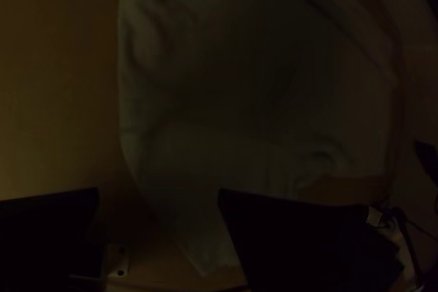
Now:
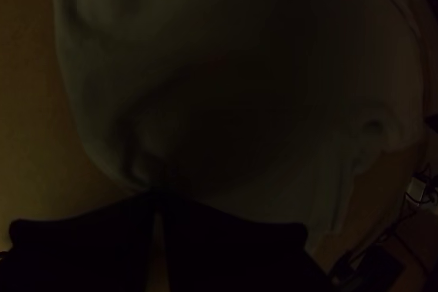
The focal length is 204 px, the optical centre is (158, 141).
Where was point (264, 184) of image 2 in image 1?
[228, 179]
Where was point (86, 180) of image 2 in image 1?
[118, 160]
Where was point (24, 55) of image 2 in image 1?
[90, 68]
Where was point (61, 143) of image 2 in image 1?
[107, 133]
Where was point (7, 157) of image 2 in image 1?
[58, 137]
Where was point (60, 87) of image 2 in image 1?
[114, 98]
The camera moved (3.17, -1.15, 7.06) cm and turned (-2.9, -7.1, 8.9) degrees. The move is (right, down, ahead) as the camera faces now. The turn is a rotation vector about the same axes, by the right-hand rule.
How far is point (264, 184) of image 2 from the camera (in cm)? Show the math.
In image 1: (228, 179)
Lens distortion: too large to triangulate
Depth by eye: about 11.4 cm
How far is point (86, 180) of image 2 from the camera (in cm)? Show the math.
In image 1: (118, 160)
Lens distortion: too large to triangulate
Depth by eye: about 11.4 cm
